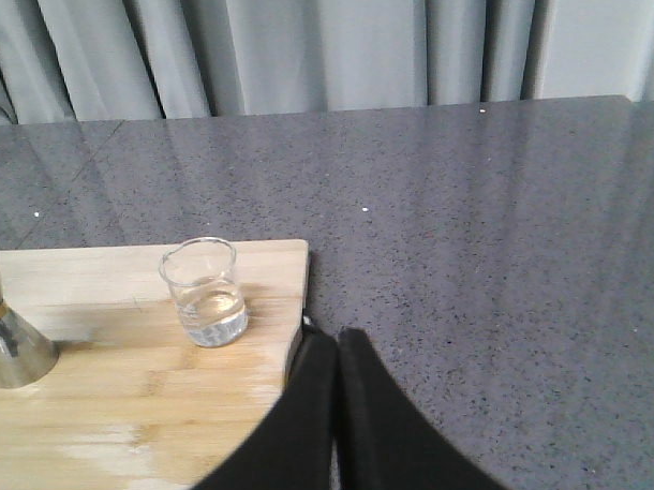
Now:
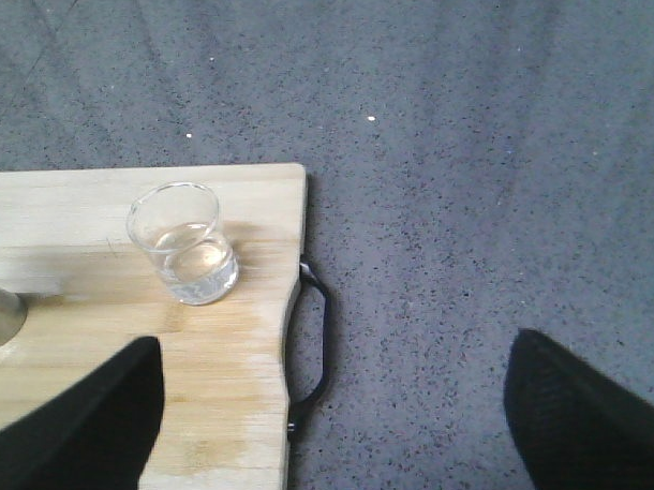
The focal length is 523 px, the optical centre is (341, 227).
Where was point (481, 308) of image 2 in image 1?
[463, 352]
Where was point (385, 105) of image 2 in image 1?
[377, 200]
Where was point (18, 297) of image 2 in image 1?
[53, 343]
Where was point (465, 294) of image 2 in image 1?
[448, 342]
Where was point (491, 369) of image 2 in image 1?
[473, 402]
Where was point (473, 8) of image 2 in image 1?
[450, 130]
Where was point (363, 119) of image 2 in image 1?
[358, 210]
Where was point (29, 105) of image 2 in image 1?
[71, 203]
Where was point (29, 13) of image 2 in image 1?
[77, 136]
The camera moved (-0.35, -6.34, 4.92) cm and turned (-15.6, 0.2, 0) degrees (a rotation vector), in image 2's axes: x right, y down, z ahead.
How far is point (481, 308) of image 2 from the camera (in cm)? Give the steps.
In image 1: (463, 352)
Lens distortion: small
With the camera's turn undone = (463, 352) rotated by (15.6, -0.2, 0) degrees = (458, 207)
Disparity in y = 207 − 308 = -101 px
Pixels from centre = 207 − 227 = -20 px
Depth = (focal length × move down − pixels from centre × move ahead) / disparity = (523 × (-6.34) − (-20) × 4.92) / (-101) = (-3315.82 − (-98.4)) / (-101) = -3217.42 / (-101) = 31.9 cm
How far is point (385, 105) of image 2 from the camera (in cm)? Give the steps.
In image 1: (377, 200)
Lens distortion: small
With the camera's turn undone = (377, 200) rotated by (15.6, -0.2, 0) degrees = (377, 51)
Disparity in y = 51 − 105 = -54 px
Pixels from centre = 51 − 227 = -176 px
Depth = (focal length × move down − pixels from centre × move ahead) / disparity = (523 × (-6.34) − (-176) × 4.92) / (-54) = (-3315.82 − (-865.92)) / (-54) = -2449.9 / (-54) = 45.4 cm
